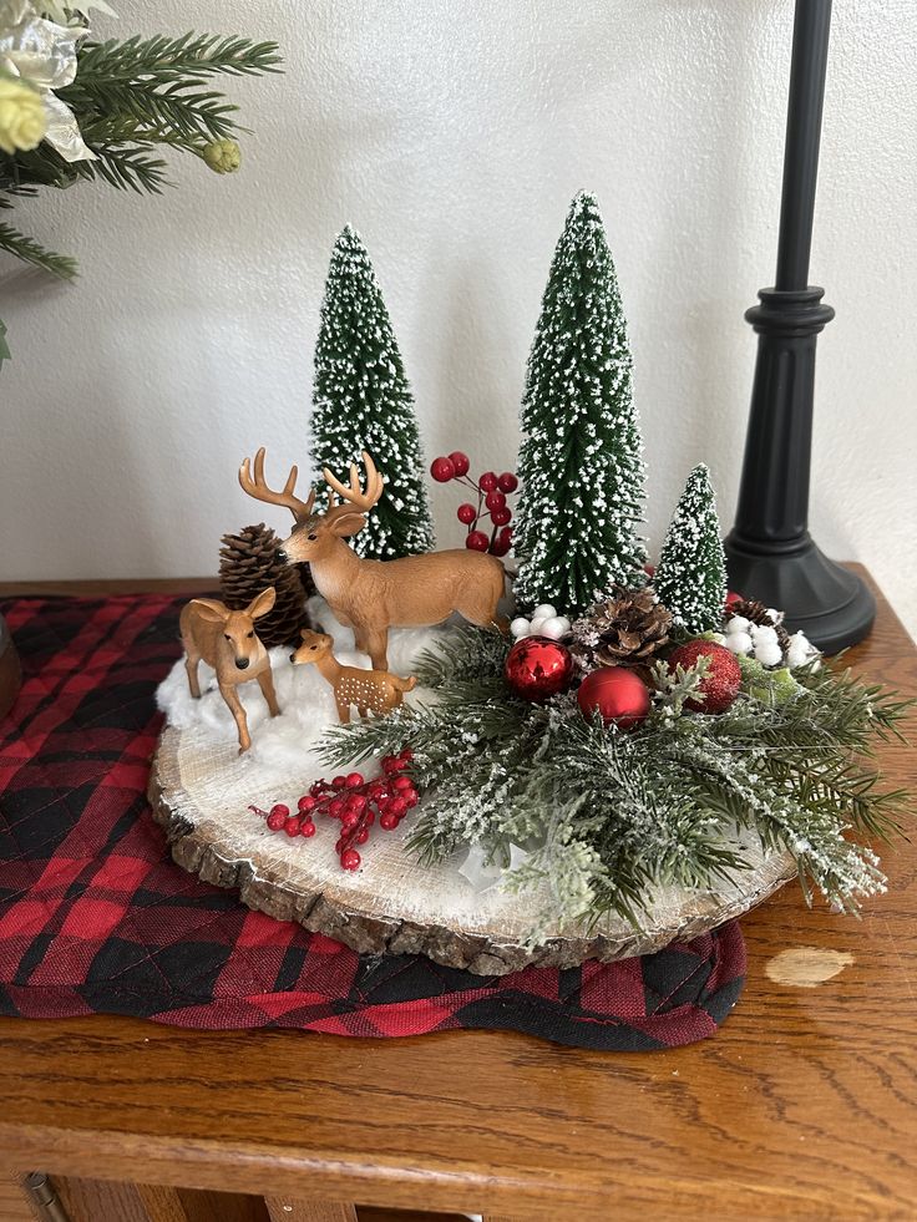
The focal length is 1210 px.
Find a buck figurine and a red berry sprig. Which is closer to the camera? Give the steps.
Buck figurine: pixel (379, 581), depth: about 54.5 cm
Red berry sprig: pixel (350, 806), depth: about 47.5 cm
Compare the depths: 47.5 < 54.5
Closer: red berry sprig
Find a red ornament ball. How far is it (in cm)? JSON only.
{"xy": [715, 674], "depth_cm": 49.7}
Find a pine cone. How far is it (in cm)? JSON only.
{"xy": [257, 576], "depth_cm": 58.7}
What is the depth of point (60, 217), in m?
0.672
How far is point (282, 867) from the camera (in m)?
0.471
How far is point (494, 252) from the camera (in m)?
0.652
